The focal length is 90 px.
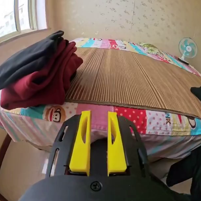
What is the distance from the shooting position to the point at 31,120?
423mm

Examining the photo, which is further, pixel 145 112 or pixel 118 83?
pixel 118 83

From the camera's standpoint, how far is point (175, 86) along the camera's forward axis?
0.662 meters

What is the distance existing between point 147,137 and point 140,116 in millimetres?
114

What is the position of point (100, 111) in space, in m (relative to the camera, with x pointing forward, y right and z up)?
(0.426, -0.002, -0.047)

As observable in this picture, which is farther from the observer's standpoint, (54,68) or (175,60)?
(175,60)

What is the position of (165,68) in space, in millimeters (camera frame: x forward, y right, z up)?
(963, 790, 415)

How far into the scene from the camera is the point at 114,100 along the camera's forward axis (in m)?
0.467

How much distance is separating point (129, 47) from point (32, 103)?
5.613 ft

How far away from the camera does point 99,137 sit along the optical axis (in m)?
0.461

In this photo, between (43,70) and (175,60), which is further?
(175,60)

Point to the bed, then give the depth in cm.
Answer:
[125, 74], 69.2 cm

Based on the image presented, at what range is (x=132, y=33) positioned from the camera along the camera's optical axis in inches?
72.65

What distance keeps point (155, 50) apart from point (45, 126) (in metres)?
2.190

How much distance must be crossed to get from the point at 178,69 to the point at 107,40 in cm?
155.9

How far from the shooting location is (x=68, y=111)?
0.420 m

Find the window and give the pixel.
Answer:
[4,15]

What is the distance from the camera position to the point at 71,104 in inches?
17.32

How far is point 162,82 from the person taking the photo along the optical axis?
671 mm
